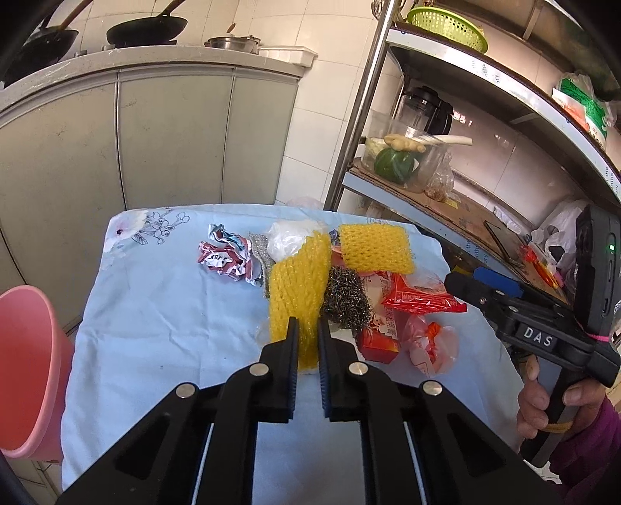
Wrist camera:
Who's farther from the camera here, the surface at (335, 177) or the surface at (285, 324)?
the surface at (335, 177)
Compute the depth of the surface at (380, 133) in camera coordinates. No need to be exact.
489 mm
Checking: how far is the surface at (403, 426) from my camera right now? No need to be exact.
51 mm
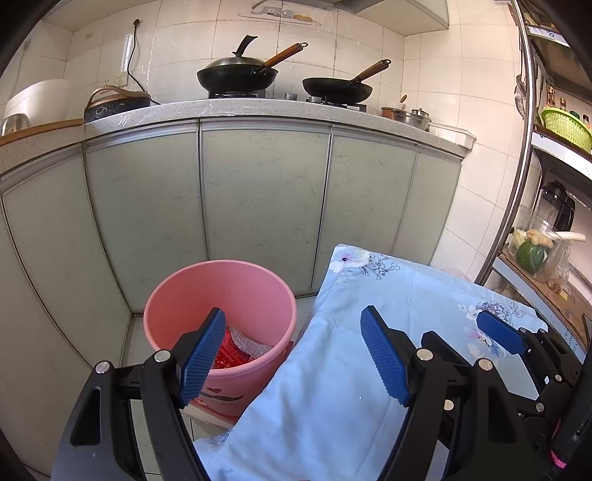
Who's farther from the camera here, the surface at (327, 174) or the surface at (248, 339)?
the surface at (327, 174)
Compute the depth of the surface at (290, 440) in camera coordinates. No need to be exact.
163 mm
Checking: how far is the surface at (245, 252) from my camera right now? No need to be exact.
772 mm
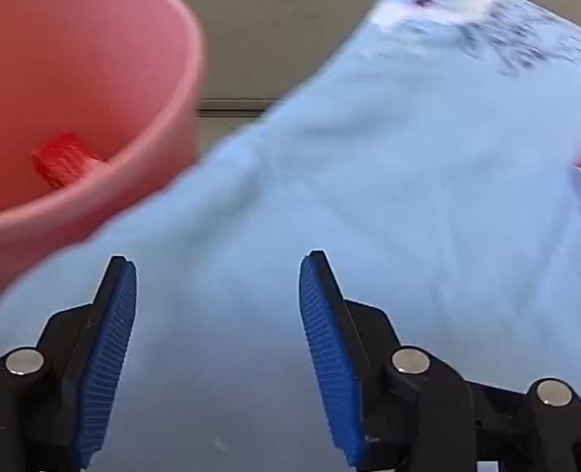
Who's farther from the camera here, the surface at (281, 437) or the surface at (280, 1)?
the surface at (280, 1)
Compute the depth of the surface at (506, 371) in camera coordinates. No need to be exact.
174 mm
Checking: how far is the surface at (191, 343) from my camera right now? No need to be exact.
176 mm
